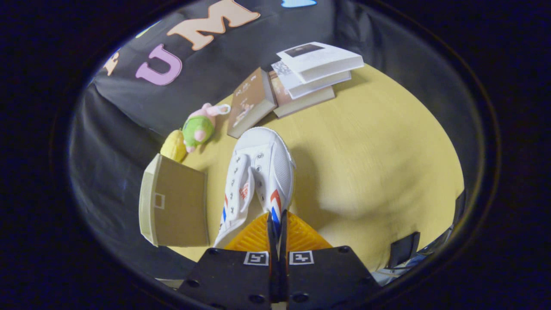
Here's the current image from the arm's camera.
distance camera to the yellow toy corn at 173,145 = 50.8 cm.
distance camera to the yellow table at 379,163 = 21.0 cm.
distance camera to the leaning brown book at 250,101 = 35.0 cm.
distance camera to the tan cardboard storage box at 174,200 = 27.4 cm.
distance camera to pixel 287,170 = 14.9 cm.
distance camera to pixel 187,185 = 33.3 cm.
